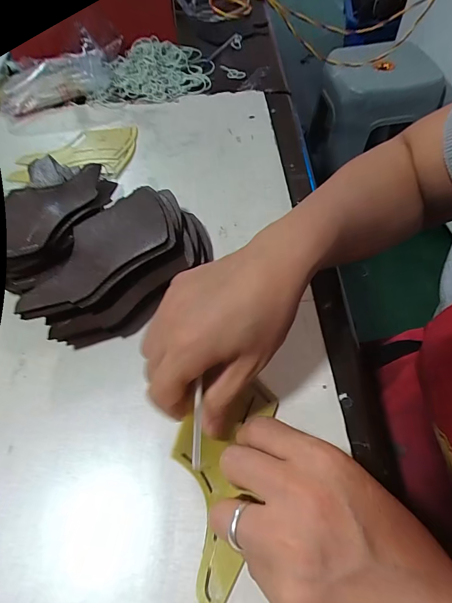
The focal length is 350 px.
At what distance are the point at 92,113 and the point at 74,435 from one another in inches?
17.70

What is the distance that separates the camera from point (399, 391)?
0.352m

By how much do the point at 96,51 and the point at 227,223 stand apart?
454mm

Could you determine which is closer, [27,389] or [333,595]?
[333,595]

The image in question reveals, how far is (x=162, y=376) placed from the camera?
0.209 metres

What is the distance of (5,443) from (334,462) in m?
0.238

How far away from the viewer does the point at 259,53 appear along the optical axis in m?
0.616

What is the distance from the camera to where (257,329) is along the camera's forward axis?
204mm

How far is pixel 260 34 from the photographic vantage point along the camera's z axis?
24.76 inches

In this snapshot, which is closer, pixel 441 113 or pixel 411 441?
pixel 441 113

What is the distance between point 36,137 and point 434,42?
108.8 cm

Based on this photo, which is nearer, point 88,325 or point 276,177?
point 88,325

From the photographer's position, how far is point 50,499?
0.241 meters

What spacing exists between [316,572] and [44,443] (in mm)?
208

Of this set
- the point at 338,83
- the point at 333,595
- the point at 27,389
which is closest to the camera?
the point at 333,595

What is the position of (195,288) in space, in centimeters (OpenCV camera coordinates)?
(-1.9, -0.8, 21.7)

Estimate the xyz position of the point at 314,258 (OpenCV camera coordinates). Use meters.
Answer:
(0.055, -0.027, 0.218)

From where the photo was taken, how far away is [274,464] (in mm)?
183

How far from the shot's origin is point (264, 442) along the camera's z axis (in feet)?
0.648

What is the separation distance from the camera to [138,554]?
0.723 ft

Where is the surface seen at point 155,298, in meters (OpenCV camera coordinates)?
(-0.061, -0.002, 0.303)

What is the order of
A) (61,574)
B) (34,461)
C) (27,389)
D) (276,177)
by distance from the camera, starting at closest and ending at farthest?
(61,574) → (34,461) → (27,389) → (276,177)

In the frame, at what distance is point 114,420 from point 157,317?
3.94 inches
